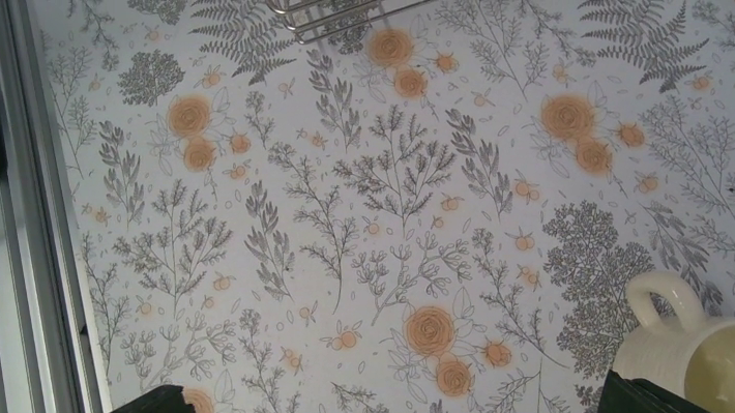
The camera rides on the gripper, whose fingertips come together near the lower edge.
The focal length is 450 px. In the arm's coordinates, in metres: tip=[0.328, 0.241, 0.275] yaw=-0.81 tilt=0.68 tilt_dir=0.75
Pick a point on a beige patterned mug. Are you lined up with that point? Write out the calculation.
Beige patterned mug: pixel (734, 364)
Spot straight below the gripper: (407, 372)
Offset right in the image ≈ 0.243 m
Offset up in the image ≈ 0.006 m
Image right, in the arm's axes = (cos(yaw), sin(yaw)) = (cos(-0.81), sin(-0.81)) = (0.689, -0.724)
Image up, in the arm's axes = (-sin(yaw), cos(yaw)) = (0.724, 0.689)
Move = offset right × image right + offset up × image up = 0.243 × (0.689, -0.724) + 0.006 × (0.724, 0.689) = (0.172, -0.172) m
Goal = tip + move = (0.328, 0.241) + (0.172, -0.172) = (0.500, 0.069) m
Length of the move = √(0.172² + (-0.172)²) = 0.243 m
Lined up (within 0.02 m)? 0.243 ≥ 0.02, so no
